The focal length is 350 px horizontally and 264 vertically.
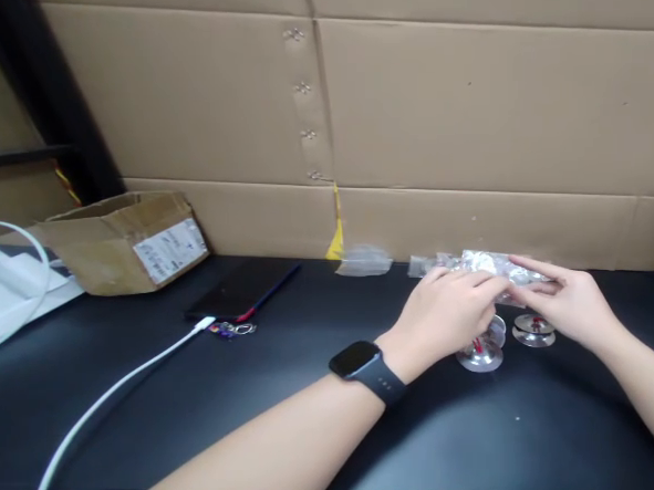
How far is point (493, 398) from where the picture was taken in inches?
12.57

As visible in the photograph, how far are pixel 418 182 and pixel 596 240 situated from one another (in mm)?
319

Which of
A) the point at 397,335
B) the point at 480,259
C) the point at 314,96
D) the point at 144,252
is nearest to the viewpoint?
the point at 397,335

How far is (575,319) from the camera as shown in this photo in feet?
0.959

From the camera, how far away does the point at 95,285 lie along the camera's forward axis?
23.49 inches

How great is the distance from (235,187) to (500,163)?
401mm

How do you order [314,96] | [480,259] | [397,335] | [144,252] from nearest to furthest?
[397,335] → [480,259] → [314,96] → [144,252]

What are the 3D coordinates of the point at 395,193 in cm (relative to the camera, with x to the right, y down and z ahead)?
(10.3, -10.5, 53.2)

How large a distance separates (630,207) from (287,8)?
573mm

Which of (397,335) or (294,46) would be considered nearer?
(397,335)

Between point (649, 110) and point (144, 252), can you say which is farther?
point (144, 252)

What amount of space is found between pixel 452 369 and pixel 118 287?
0.463 metres

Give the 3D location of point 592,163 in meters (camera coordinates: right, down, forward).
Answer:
(0.367, -0.154, 0.398)

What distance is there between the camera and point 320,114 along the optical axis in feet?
1.581

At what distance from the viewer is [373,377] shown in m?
0.286

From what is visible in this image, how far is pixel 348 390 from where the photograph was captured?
286mm

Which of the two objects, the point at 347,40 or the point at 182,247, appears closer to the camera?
the point at 347,40

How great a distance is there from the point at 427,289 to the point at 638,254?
43.1cm

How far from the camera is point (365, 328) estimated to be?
44.7cm

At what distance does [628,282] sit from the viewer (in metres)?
0.457

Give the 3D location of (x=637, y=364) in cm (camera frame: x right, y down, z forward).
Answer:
(26.4, 14.4, 24.4)

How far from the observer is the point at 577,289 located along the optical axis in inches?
11.78

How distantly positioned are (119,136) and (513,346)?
653 millimetres
